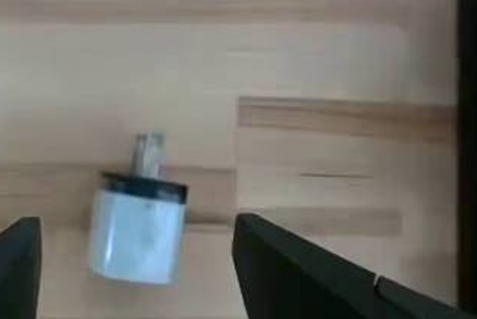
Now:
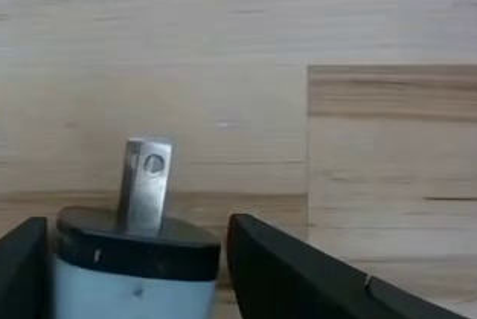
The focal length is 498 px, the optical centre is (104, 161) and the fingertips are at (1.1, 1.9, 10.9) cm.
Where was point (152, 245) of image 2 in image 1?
[156, 182]
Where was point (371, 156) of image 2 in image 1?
[272, 149]
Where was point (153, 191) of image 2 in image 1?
[154, 157]
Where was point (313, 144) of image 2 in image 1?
[240, 141]
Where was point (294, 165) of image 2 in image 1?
[229, 153]
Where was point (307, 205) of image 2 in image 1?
[236, 176]
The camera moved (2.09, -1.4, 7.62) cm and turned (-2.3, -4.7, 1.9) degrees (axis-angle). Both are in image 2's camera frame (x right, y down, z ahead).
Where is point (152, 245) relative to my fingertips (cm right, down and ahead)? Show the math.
Match in image 1: (156, 182)
Lens distortion: small
Corrected for the turn = (156, 182) rotated by (2.3, 4.7, -1.9) degrees = (198, 160)
Shift in y = 160 - 245 = -85 px
Pixels from centre = 160 - 161 = -1 px
Depth = (focal length * move down - pixels from centre * move ahead) / shift = (498 * (-1.4) - (-1) * 7.62) / (-85) = (-697.2 - (-7.62)) / (-85) = -689.58 / (-85) = 8.1 cm
Right of the camera = (x - centre x) * depth / focal length = (152 - 104) * 8.1 / 498 = 0.8 cm
Down from the camera = (y - centre y) * depth / focal length = (245 - 161) * 8.1 / 498 = 1.4 cm
Offset = (right, down, depth) - fingertips = (0.8, 1.4, 8.1) - (1.1, 1.9, 10.9) = (-0.3, -0.5, -2.8) cm
Between the fingers? maybe
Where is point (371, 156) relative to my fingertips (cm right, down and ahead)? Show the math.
Match in image 1: (272, 149)
Lens distortion: small
Corrected for the turn = (272, 149) rotated by (2.3, 4.7, -1.9) degrees = (318, 122)
Shift in x = 318 - 371 = -53 px
Pixels from centre = 318 - 104 = 214 px
Depth = (focal length * move right - pixels from centre * move ahead) / shift = (498 * 2.09 - 214 * 7.62) / (-53) = (1040.82 - 1630.68) / (-53) = -589.86 / (-53) = 11.1 cm
Right of the camera = (x - centre x) * depth / focal length = (371 - 104) * 11.1 / 498 = 6.0 cm
Down from the camera = (y - centre y) * depth / focal length = (156 - 161) * 11.1 / 498 = -0.1 cm
Offset = (right, down, depth) - fingertips = (6.0, -0.1, 11.1) - (1.1, 1.9, 10.9) = (4.9, -2.0, 0.2) cm
Between the fingers? maybe
